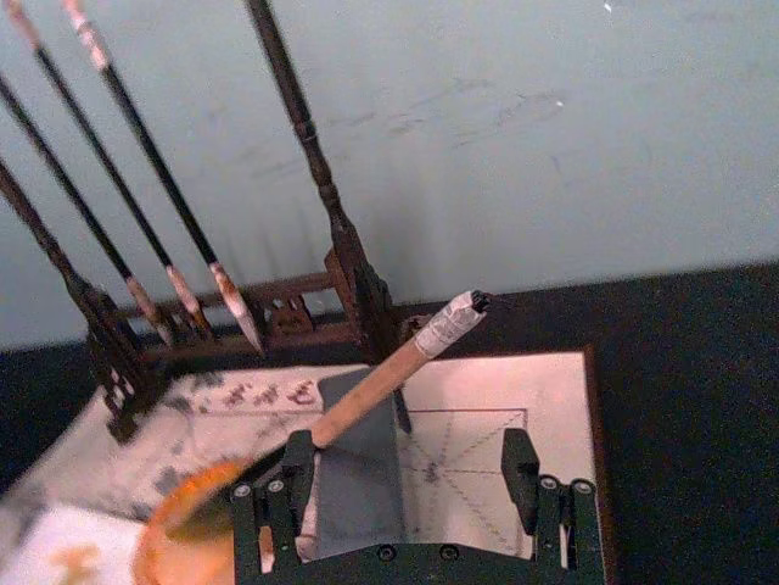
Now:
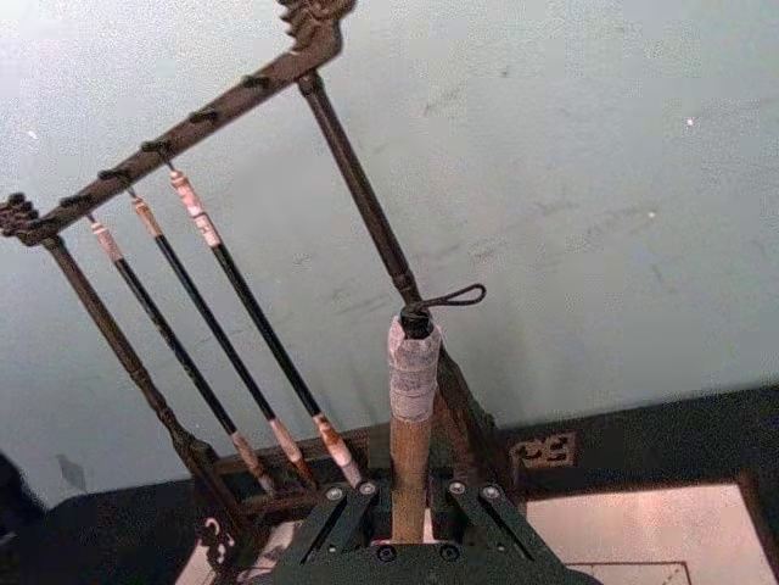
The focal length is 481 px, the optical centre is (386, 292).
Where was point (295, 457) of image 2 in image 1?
[192, 307]
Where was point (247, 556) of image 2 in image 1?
[145, 401]
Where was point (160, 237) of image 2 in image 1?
[39, 51]
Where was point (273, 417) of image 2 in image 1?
[169, 264]
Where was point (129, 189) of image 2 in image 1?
out of view
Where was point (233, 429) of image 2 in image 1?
[128, 275]
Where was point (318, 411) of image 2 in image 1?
[214, 260]
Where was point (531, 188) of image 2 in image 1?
[450, 60]
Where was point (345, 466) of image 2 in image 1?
[240, 317]
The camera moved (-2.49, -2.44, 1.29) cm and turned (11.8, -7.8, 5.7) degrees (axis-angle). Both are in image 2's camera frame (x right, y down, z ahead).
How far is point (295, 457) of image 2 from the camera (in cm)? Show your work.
In image 1: (192, 307)
Lens distortion: small
Corrected for the turn = (192, 307) rotated by (-11.8, 7.8, -5.7) degrees = (267, 421)
Parallax in y = 421 - 457 = -36 px
Pixels from centre = 421 - 292 = 129 px
Depth = (focal length * move down - pixels from centre * move ahead) / parallax = (481 * (-2.44) - 129 * 1.29) / (-36) = (-1173.64 - 166.41) / (-36) = -1340.05 / (-36) = 37.2 cm
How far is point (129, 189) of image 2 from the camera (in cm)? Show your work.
In image 1: out of view, so can't triangulate
Depth by eye ≈ 31.3 cm
